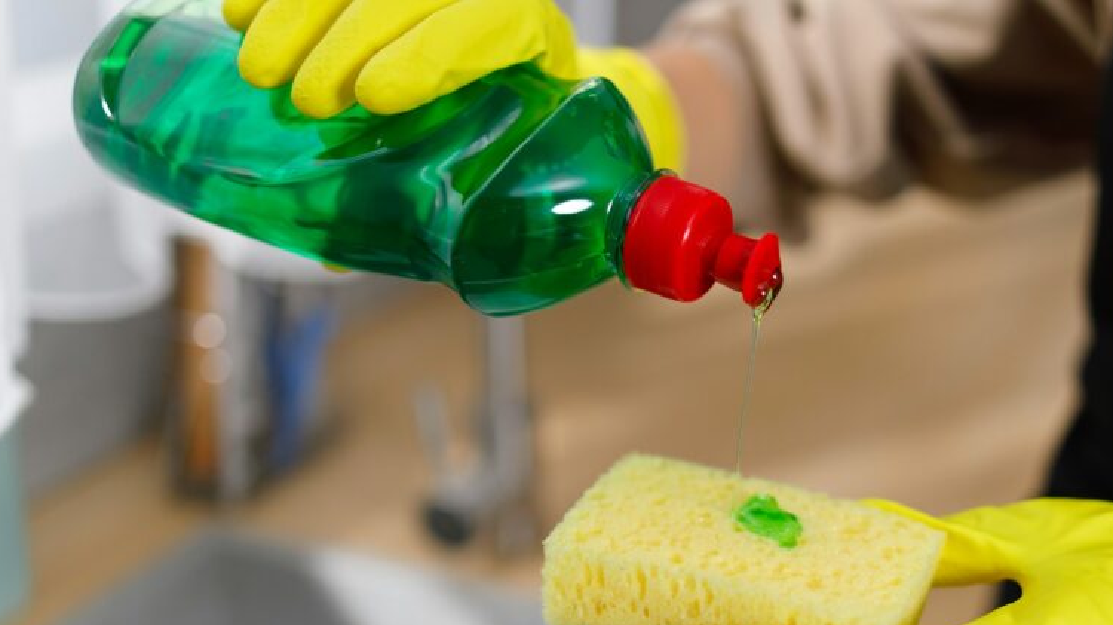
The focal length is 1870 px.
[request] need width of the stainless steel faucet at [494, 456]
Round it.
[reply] About 2 inches, judging by the image.
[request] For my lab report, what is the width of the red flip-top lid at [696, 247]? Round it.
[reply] The red flip-top lid at [696, 247]: about 1 inch.
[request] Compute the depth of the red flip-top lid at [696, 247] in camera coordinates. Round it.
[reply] The red flip-top lid at [696, 247] sits about 19 inches away.
